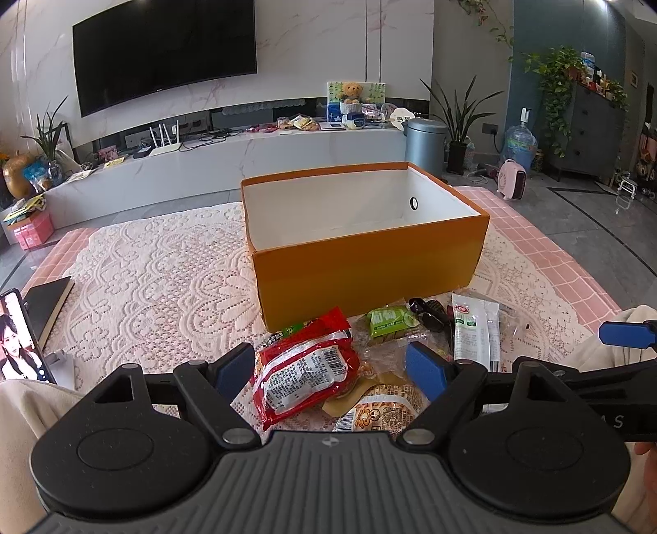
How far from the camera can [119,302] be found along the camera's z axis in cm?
38.1

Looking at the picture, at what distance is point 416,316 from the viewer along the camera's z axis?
33.7cm

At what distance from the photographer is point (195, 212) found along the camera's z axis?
604mm

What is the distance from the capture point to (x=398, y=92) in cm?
175.0

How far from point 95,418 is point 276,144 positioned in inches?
68.69

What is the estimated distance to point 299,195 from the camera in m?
0.469

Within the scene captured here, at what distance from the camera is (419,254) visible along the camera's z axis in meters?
0.338

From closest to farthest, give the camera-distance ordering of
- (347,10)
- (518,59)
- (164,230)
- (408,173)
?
(408,173) → (164,230) → (347,10) → (518,59)

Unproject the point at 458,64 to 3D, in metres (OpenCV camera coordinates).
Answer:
(0.913, -1.481, 1.656)

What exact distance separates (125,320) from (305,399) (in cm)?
28.3

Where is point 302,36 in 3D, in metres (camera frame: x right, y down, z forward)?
(-0.161, -1.402, 1.409)

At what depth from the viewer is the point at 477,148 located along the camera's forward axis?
2098mm

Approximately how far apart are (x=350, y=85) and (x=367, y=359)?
1.836 meters

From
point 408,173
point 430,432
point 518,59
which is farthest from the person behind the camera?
point 518,59

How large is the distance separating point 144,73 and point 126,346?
175.2cm

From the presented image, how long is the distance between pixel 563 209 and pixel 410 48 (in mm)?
1481

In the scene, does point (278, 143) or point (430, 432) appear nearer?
point (430, 432)

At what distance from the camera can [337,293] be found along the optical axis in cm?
33.4

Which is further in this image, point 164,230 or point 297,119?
point 297,119

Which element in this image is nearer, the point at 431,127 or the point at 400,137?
the point at 431,127

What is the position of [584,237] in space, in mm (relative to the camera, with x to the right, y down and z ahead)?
(1493, -216, 1320)

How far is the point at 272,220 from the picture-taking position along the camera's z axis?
481 millimetres

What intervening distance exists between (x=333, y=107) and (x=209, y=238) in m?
1.565
